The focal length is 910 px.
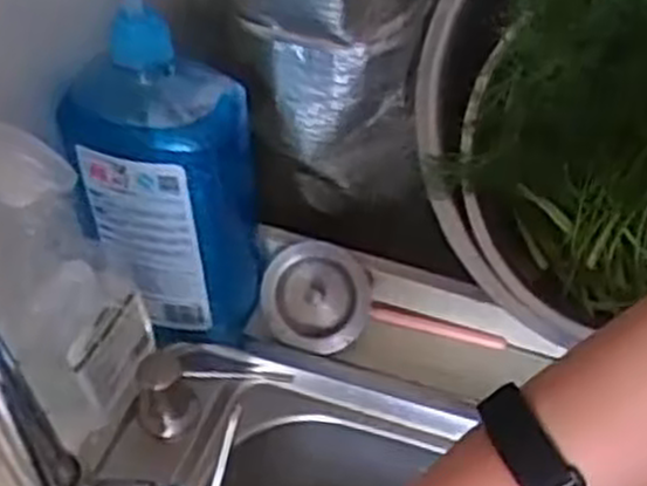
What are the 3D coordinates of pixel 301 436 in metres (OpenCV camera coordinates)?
(-0.017, 0.148, 0.693)

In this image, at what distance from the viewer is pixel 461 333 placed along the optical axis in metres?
0.705

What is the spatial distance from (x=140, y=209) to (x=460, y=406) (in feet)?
0.872

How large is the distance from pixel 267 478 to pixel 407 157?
0.293m

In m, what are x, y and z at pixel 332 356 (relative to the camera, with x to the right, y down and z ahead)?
(0.007, 0.087, 0.694)

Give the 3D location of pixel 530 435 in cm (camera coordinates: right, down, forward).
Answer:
(9.2, 8.5, 39.1)

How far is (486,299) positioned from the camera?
0.673 metres

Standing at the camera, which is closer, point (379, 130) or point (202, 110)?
point (202, 110)

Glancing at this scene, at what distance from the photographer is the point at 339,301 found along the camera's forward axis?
70.1 cm

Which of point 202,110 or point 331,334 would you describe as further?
point 331,334

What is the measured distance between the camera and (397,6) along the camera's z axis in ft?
2.057

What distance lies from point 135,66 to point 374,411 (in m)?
0.298

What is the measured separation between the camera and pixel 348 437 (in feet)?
2.251

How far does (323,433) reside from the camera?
27.05 inches

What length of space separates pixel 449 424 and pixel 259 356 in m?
0.154

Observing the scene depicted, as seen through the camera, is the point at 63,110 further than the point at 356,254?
No

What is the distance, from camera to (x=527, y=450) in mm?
387

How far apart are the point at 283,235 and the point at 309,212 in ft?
0.119

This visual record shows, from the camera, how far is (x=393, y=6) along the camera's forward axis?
0.625 meters

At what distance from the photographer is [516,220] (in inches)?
27.33

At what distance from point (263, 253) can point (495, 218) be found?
7.19 inches
